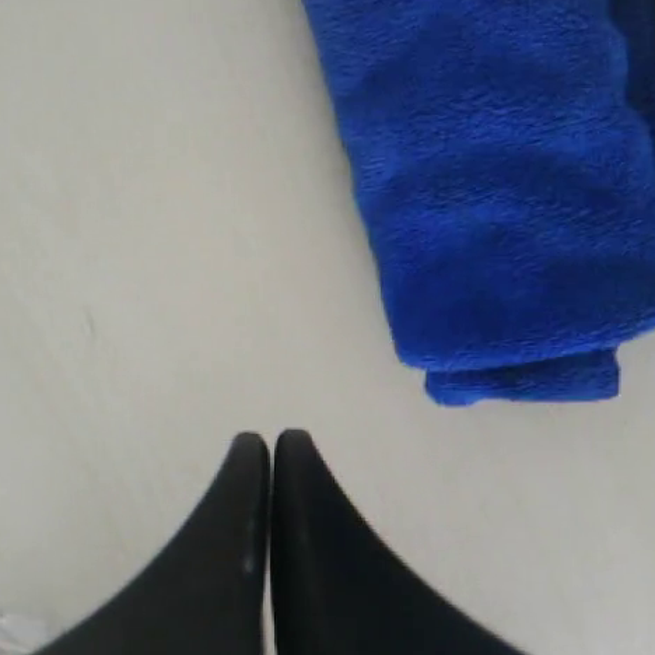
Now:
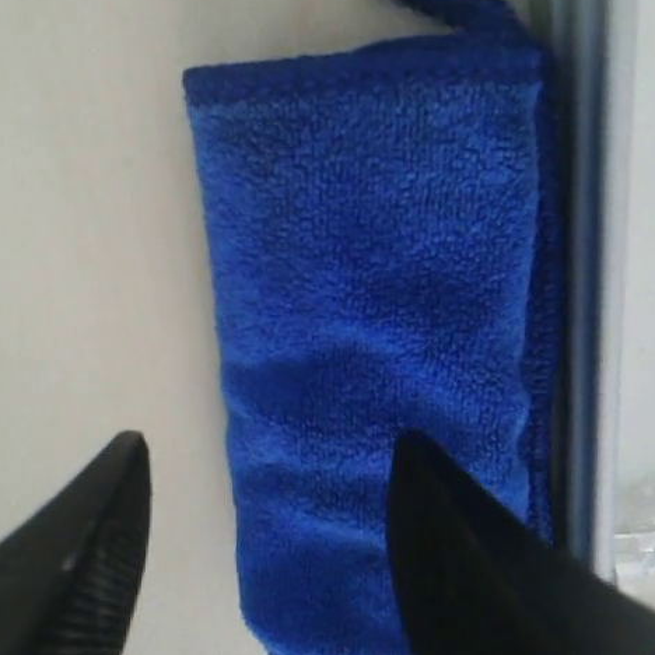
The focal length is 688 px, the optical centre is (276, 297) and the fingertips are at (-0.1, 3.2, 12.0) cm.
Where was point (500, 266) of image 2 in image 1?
out of view
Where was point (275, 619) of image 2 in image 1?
[423, 335]
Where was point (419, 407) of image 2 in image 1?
[509, 61]
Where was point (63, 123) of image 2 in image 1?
out of view
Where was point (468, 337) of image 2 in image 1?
out of view
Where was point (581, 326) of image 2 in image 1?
out of view
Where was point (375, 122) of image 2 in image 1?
out of view
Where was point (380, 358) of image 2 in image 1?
[462, 21]
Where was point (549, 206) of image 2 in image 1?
out of view
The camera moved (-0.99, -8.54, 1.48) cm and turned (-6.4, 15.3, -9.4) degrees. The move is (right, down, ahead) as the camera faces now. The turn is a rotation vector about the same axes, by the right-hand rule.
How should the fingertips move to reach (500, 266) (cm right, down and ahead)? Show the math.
Match in image 1: out of view, so can't triangulate
Depth ~ 13.2 cm
Right of the camera = (x - centre x) * depth / focal length = (500 - 276) * 13.2 / 688 = 4.3 cm
Down from the camera = (y - centre y) * depth / focal length = (266 - 297) * 13.2 / 688 = -0.6 cm
From the fingertips = (right, down, depth) - fingertips = (4.3, -0.6, 13.2) - (-0.1, 3.2, 12.0) = (4.4, -3.8, 1.2) cm
Between the fingers? no
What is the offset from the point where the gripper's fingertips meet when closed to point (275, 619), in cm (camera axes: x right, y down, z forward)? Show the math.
Match in image 1: (423, 335)
Lens distortion: small
Without the rotation = (423, 335) rotated by (6.4, -15.3, 9.4) degrees = (236, 266)
Disparity in y = 266 - 619 = -353 px
Pixels from centre = 266 - 297 = -31 px
Depth = (focal length * move down - pixels from centre * move ahead) / disparity = (688 * (-8.54) - (-31) * 1.48) / (-353) = (-5875.52 - (-45.88)) / (-353) = -5829.64 / (-353) = 16.5 cm
Right of the camera = (x - centre x) * depth / focal length = (275 - 276) * 16.5 / 688 = 0.0 cm
Down from the camera = (y - centre y) * depth / focal length = (619 - 297) * 16.5 / 688 = 7.7 cm
From the fingertips = (right, down, depth) - fingertips = (0.0, 7.7, 16.5) - (-0.1, 3.2, 12.0) = (0.1, 4.5, 4.5) cm
Between the fingers? no
